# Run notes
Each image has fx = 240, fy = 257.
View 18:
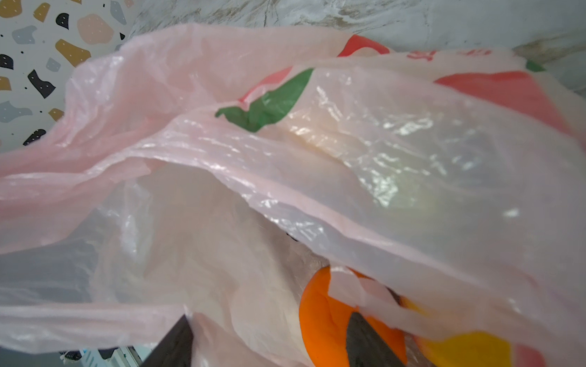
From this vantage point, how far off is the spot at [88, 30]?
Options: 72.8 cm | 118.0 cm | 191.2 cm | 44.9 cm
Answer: 44.9 cm
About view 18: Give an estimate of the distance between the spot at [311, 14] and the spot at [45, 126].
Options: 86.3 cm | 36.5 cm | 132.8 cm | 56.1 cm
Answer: 56.1 cm
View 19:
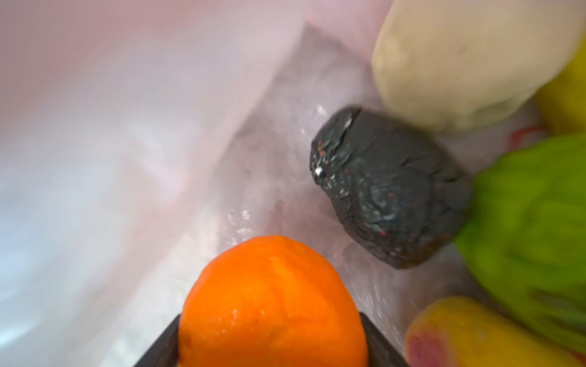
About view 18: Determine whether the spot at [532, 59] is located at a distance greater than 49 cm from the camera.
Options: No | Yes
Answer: No
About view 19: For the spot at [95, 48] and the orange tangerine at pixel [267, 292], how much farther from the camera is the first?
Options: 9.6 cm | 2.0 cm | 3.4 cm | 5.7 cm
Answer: 9.6 cm
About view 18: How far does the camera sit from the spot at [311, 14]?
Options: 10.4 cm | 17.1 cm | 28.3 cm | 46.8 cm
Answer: 28.3 cm
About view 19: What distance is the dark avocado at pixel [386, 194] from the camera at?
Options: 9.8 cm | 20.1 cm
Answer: 9.8 cm
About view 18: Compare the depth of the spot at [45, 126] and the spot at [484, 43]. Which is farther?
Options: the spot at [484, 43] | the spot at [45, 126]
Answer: the spot at [45, 126]
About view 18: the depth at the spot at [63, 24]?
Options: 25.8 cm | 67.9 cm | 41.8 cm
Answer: 41.8 cm
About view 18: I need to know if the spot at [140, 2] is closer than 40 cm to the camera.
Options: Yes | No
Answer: No
